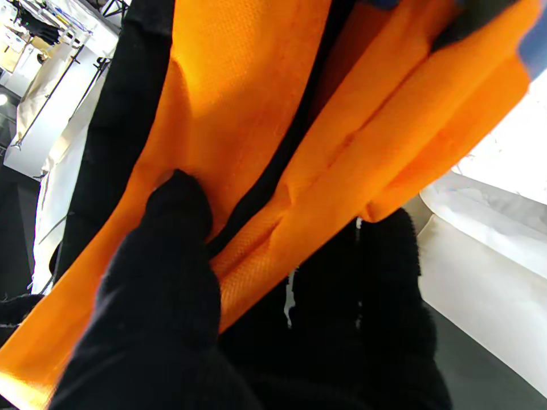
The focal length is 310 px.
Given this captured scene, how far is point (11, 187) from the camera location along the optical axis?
360.4cm

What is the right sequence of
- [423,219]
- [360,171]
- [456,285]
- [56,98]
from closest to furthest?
[360,171]
[456,285]
[423,219]
[56,98]

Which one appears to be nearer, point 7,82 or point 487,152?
point 487,152

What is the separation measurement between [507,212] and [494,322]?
0.182m

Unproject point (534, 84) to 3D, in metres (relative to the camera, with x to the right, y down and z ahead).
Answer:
(0.187, -0.086, 0.242)

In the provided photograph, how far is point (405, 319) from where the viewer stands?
110 mm

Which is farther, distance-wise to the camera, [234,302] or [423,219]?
[423,219]

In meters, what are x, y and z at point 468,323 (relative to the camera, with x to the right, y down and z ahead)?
(0.314, 0.193, 0.523)

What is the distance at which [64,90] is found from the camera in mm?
2784

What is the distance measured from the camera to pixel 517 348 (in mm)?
484

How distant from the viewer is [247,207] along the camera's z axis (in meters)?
0.102

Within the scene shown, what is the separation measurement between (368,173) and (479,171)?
1.203 feet

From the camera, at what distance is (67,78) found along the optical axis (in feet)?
8.920

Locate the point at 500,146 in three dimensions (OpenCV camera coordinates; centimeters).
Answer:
(22.0, -5.6, 32.3)

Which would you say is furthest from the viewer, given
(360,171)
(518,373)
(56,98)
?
(56,98)

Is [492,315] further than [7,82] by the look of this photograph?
No

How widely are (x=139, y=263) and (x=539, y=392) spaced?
0.613m

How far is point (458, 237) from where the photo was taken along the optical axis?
58.8cm

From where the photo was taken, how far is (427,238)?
61.2 centimetres

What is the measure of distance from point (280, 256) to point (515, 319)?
569 millimetres

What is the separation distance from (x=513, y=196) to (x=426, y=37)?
591mm

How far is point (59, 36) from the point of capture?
1.829 m
